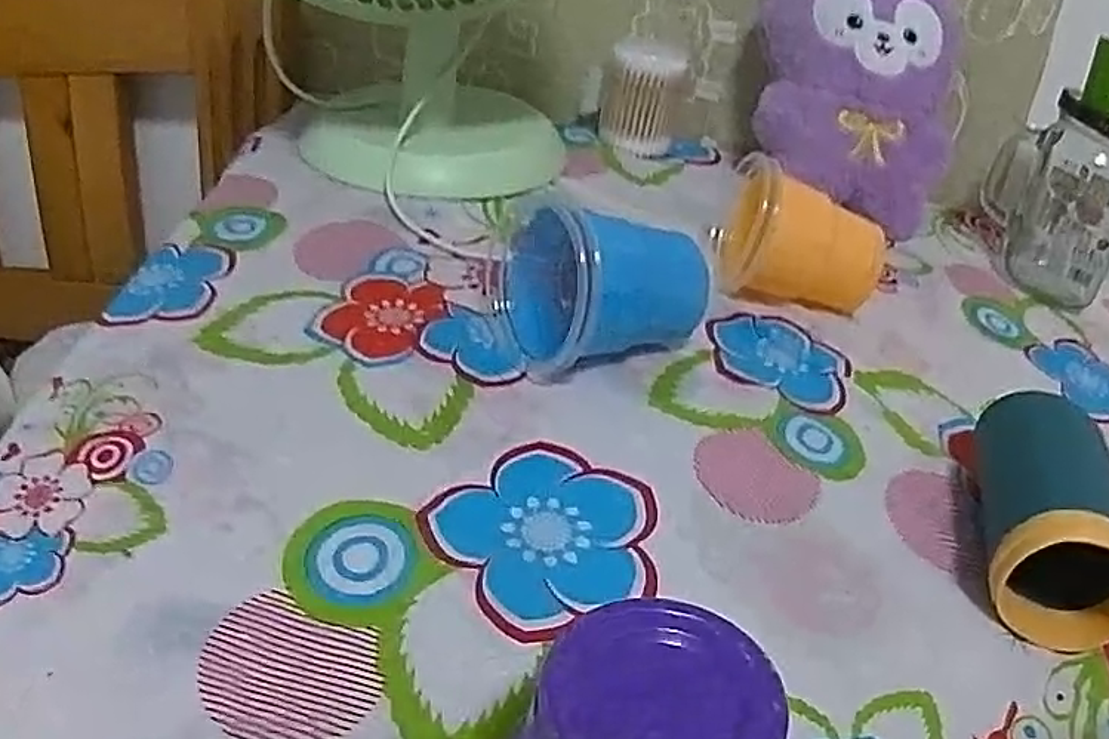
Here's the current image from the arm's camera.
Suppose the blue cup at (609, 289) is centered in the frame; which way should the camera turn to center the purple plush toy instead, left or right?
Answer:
right
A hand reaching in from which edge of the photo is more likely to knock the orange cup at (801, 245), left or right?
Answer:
right
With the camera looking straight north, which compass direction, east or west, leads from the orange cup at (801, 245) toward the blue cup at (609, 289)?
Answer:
west
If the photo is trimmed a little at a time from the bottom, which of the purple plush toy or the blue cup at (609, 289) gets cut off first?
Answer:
the blue cup
